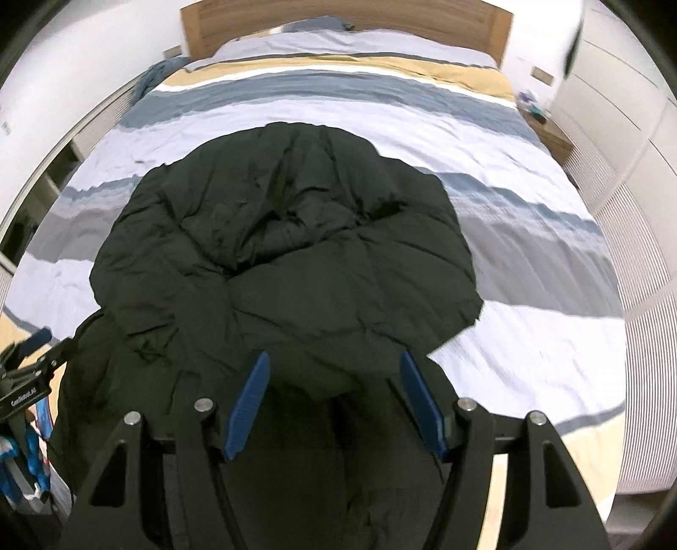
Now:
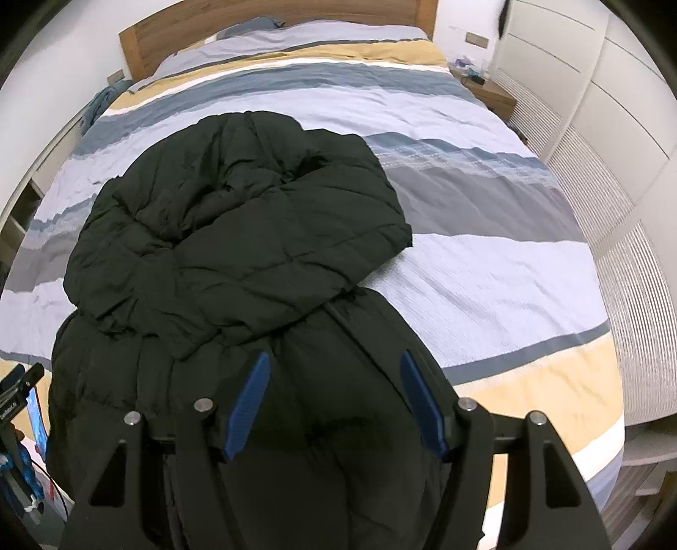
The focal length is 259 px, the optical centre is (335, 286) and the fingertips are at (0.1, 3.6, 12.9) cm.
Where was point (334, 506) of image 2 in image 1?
out of view
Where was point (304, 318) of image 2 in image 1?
[365, 390]
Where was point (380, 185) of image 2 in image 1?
[459, 248]
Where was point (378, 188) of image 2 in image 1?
[457, 251]
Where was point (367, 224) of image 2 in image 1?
[446, 299]
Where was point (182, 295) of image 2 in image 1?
[233, 342]
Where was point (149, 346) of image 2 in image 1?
[188, 384]
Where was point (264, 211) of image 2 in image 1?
[338, 262]
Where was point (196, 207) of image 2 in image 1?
[258, 237]
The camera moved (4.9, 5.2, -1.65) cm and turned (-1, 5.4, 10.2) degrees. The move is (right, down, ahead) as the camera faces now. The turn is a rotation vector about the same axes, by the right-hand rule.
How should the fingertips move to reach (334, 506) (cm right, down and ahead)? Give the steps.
In image 1: out of view, so can't triangulate
Depth ≈ 15.7 cm
Right of the camera ≈ 0.0 cm
Down from the camera ≈ 18.2 cm
Offset = (right, down, depth) − fingertips = (0.0, 18.2, 15.7) − (0.1, 3.6, 12.9) = (-0.1, 14.6, 2.8) cm
Would the fingertips close on that exact spot? no
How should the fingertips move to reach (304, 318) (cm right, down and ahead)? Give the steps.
In image 1: (365, 390)
Lens distortion: too large to triangulate
Depth ≈ 23.6 cm
Right of the camera = (x − centre x) × depth ÷ focal length = (304 − 335) × 23.6 ÷ 259 = -2.8 cm
Down from the camera = (y − centre y) × depth ÷ focal length = (318 − 286) × 23.6 ÷ 259 = 2.9 cm
Offset = (right, down, depth) − fingertips = (-2.8, 2.9, 23.6) − (0.1, 3.6, 12.9) = (-2.9, -0.7, 10.7) cm
Would the fingertips close on that exact spot? no
